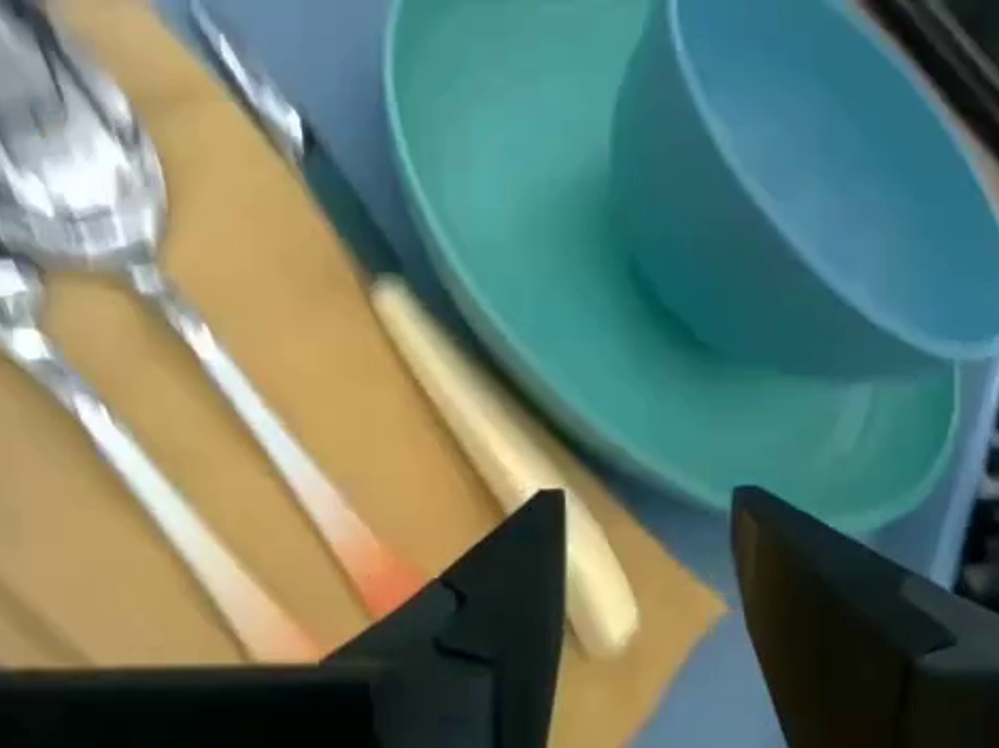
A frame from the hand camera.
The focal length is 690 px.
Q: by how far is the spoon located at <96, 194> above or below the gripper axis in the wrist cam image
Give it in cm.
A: In the gripper's frame, the spoon located at <96, 194> sits relative to its pointing line, up or down, at 4 centimetres up.
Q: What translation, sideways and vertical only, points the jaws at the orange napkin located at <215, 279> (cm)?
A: The lateral and vertical move bringing the gripper in line with the orange napkin located at <215, 279> is 10 centimetres to the left and 2 centimetres up.
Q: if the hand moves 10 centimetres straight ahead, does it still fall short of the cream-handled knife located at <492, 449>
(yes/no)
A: no
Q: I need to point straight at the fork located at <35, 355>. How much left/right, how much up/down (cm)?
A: To aim the arm at the fork located at <35, 355>, jog it 12 centimetres to the left and 2 centimetres up.
